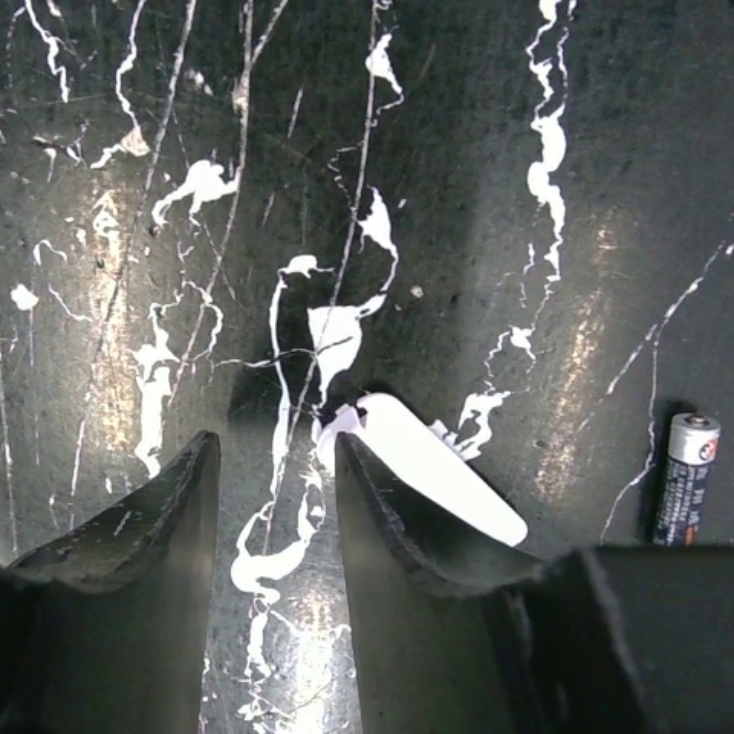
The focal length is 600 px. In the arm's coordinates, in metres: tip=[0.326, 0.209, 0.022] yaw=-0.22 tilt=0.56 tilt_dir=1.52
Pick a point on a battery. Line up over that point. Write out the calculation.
Battery: at (685, 477)
Going straight down, the gripper lands at: (283, 431)
Error right in the picture ≈ 0.101 m
Error up in the picture ≈ -0.006 m
Picture right, in the arm's axes = (cos(yaw), sin(yaw)) = (cos(-0.22), sin(-0.22)) = (0.976, -0.218)
Picture up, in the arm's axes = (-sin(yaw), cos(yaw)) = (0.218, 0.976)
Move = error right · picture right + error up · picture up = 0.101 · (0.976, -0.218) + (-0.006) · (0.218, 0.976) = (0.097, -0.028) m
Goal = tip + move = (0.326, 0.209) + (0.097, -0.028) = (0.423, 0.181) m
Distance to move = √(0.097² + (-0.028)²) = 0.101 m
Lined up before moving (within 0.02 m)? 0.101 ≥ 0.02, so no
